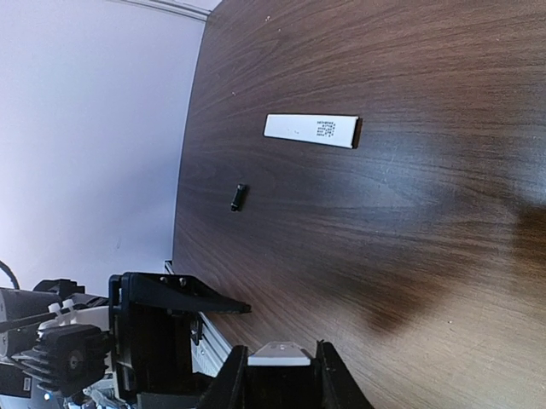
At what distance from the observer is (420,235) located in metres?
0.191

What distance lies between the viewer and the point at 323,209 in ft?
0.905

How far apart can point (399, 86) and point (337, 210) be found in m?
0.123

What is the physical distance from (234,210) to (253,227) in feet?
0.192

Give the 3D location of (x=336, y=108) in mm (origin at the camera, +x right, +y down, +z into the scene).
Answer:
(58, -92, 268)

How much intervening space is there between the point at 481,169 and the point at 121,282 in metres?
0.254

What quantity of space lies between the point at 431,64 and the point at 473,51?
3.7 centimetres

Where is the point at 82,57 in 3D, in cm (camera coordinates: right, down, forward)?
(-49.7, -37.1, 55.7)

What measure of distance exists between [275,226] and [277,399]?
280 millimetres

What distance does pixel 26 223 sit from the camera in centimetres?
54.0

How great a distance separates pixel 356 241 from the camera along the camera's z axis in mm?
240

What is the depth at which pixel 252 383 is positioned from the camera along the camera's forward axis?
0.221 ft

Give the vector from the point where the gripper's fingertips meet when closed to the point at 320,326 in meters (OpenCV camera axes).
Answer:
(0.041, 0.069, 0.176)

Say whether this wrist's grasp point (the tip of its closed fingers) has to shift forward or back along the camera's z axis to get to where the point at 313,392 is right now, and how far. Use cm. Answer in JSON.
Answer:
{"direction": "back", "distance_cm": 2.9}

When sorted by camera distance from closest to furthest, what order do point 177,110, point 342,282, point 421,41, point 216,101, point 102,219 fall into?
point 421,41, point 342,282, point 216,101, point 102,219, point 177,110

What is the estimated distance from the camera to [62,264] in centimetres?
60.4

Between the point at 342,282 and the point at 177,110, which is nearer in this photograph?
the point at 342,282

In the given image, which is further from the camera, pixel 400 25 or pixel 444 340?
pixel 400 25

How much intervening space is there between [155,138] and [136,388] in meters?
0.658

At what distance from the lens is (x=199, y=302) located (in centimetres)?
16.7

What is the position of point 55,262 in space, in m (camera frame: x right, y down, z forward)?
(-0.582, 0.158, 0.593)

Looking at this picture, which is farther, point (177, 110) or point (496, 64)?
point (177, 110)

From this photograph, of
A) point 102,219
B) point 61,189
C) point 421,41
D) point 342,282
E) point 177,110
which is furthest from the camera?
point 177,110

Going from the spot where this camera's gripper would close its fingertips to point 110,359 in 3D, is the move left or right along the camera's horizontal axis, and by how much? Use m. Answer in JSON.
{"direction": "left", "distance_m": 0.121}

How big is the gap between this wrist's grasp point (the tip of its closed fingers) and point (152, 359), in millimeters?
135

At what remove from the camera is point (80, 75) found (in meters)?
0.565

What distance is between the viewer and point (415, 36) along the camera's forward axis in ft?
0.629
